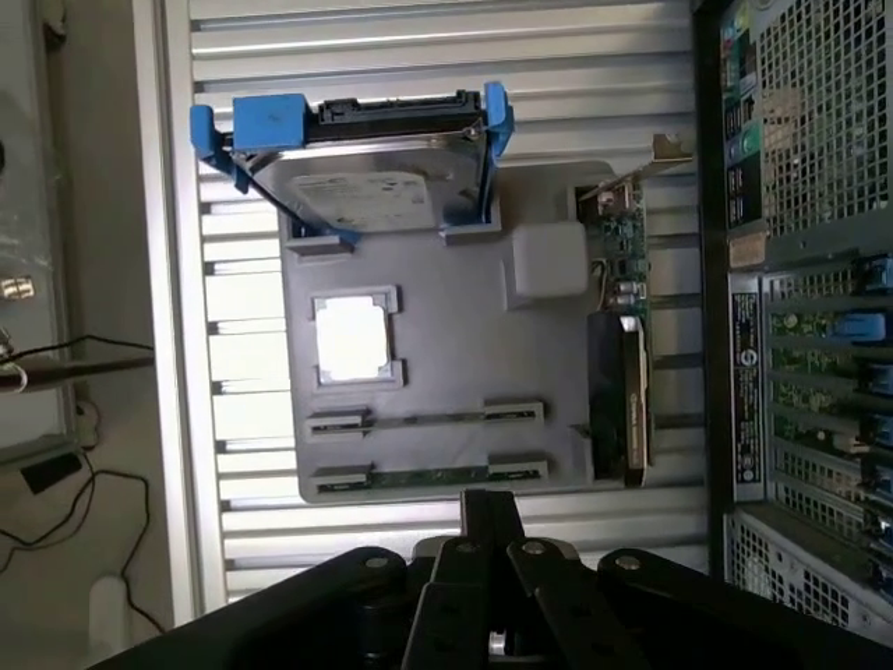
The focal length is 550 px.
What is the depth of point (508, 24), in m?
0.36
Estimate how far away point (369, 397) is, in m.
0.35
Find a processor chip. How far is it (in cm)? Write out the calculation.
Pixel: (352, 341)
Opposite edges: (348, 296), (355, 381)
Span in the image = sqrt((355 - 348)**2 + (381 - 296)**2) = 85 px
Physical span ~ 5.3 cm
Distance = focal length * physical span / span in the image = 550 * 5.3 / 85 = 34.3 cm
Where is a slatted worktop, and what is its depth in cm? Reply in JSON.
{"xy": [419, 55], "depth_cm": 36.0}
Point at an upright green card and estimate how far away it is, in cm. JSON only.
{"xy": [617, 335], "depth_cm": 28.4}
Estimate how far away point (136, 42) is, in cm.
35.8
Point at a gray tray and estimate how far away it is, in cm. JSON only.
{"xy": [462, 349], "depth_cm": 35.3}
